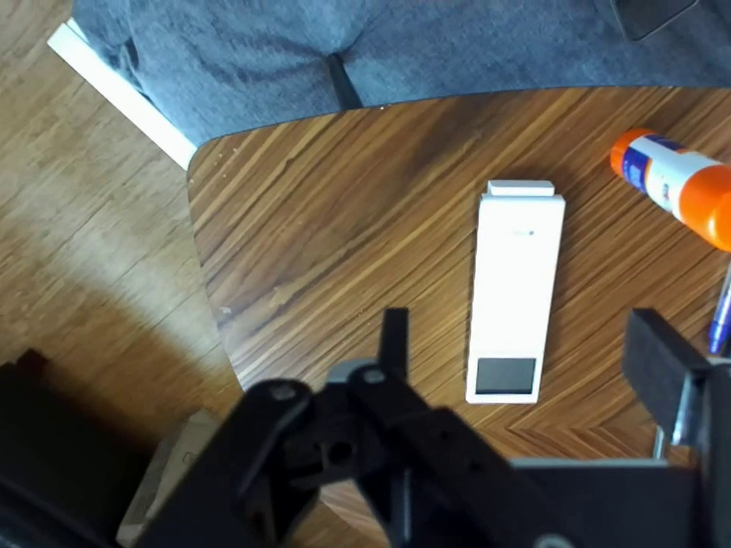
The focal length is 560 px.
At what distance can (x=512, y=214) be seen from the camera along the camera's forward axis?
0.28 m

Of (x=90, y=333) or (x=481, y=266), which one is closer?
(x=481, y=266)

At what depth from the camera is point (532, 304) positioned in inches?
11.81

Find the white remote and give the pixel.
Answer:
(512, 290)

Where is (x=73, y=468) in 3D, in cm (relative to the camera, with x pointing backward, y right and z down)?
(-136.9, -67.7, 45.5)

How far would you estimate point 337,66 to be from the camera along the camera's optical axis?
71.7 centimetres

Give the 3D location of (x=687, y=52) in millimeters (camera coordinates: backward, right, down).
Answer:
(-701, 423, -291)

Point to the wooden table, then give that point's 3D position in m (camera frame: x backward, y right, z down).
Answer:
(322, 252), at (-0.316, -0.024, -0.012)

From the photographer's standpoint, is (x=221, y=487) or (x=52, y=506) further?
(x=52, y=506)

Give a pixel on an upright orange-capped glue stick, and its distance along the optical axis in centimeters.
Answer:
(694, 190), 20.3 centimeters

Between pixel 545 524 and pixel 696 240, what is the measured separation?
0.941 feet

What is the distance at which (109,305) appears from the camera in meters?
1.44

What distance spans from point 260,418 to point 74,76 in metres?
1.34

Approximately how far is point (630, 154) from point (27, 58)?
52.01 inches

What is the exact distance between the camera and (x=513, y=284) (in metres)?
0.30

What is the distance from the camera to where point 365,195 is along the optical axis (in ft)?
0.99

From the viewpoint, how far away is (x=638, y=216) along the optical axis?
29.6 cm

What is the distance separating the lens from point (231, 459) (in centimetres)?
9.6

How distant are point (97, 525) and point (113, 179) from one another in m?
0.78
